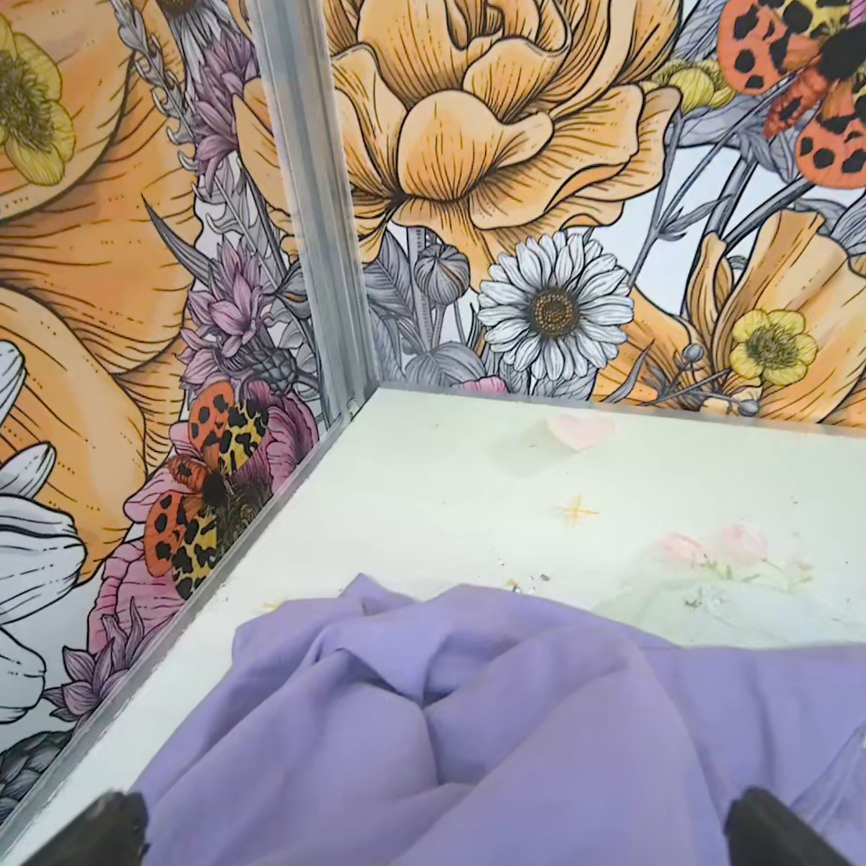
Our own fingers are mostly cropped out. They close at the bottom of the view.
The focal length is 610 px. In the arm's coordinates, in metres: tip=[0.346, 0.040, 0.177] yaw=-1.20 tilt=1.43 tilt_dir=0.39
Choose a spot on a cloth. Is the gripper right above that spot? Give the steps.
Cloth: at (530, 675)
Spot straight below the gripper: below the picture
Gap right in the picture ≈ 0.030 m
Gap up in the picture ≈ 0.102 m
Picture right, in the arm's axes = (cos(yaw), sin(yaw)) = (cos(-1.20), sin(-1.20)) = (0.362, -0.932)
Picture up, in the arm's axes = (-sin(yaw), cos(yaw)) = (0.932, 0.362)
Move = gap right × picture right + gap up × picture up = 0.030 × (0.362, -0.932) + 0.102 × (0.932, 0.362) = (0.106, 0.009) m
Target = tip + move = (0.346, 0.040) + (0.106, 0.009) = (0.452, 0.049) m
Length of the move = √(0.106² + 0.009²) = 0.106 m
Lined up (within 0.02 m)? 0.106 ≥ 0.02, so no
